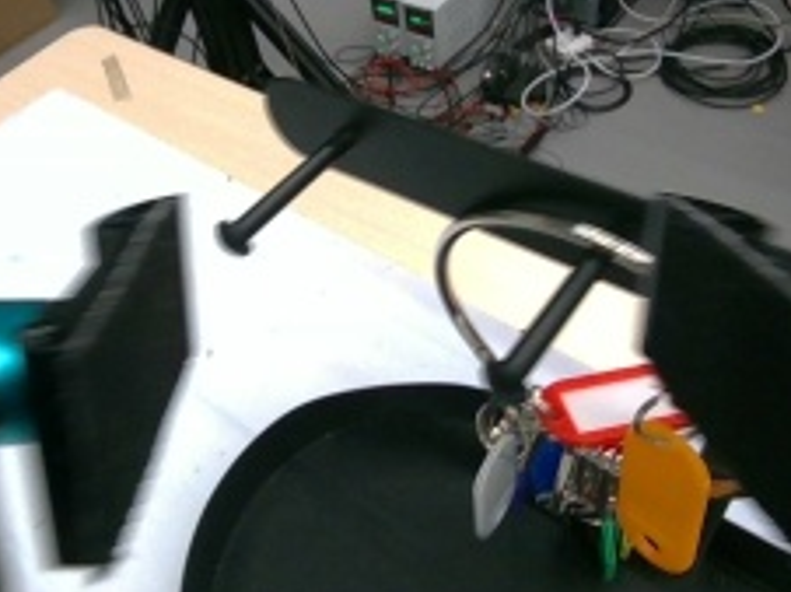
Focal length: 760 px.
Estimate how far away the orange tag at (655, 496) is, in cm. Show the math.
Real size ≈ 2.3 cm
Edges: (622, 493), (705, 501)
Apparent size = √((705 − 622)² + (501 − 493)²) = 83 px
Distance = focal length × real size ÷ apparent size = 760 × 2.3 ÷ 83 = 21.1 cm
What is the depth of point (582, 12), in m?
1.566
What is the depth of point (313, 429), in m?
0.316
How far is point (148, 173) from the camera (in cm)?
47.4
